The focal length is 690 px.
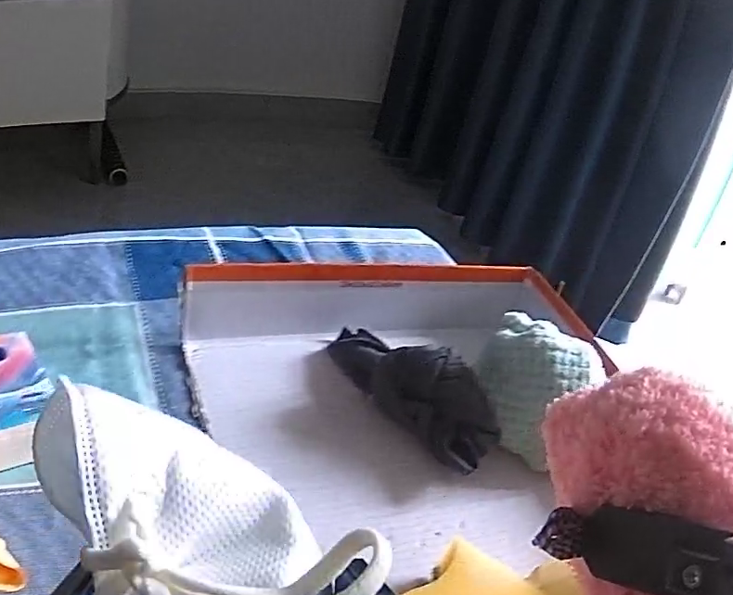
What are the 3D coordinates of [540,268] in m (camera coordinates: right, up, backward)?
(0.311, 0.059, -1.216)

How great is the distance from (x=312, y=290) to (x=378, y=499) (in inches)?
5.02

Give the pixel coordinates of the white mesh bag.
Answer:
[219, 573]

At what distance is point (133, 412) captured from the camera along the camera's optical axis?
0.430ft

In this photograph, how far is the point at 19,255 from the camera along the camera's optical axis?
413 mm

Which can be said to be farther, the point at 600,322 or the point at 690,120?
the point at 600,322

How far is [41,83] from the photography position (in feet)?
3.391

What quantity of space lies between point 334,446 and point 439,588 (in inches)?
4.13

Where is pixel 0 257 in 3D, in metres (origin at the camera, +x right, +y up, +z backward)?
(-0.234, 0.033, -0.407)

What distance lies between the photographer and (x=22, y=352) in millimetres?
306

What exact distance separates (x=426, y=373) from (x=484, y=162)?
1.127 m

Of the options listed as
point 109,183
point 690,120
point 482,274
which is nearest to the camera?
point 482,274

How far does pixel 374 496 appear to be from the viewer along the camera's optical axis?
1.035 feet

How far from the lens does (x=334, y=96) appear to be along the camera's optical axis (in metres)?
1.778

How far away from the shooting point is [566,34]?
114.8cm

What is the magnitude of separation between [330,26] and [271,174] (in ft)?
1.536

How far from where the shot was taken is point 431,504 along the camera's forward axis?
31.9 centimetres

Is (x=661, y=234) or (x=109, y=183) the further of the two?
(x=109, y=183)
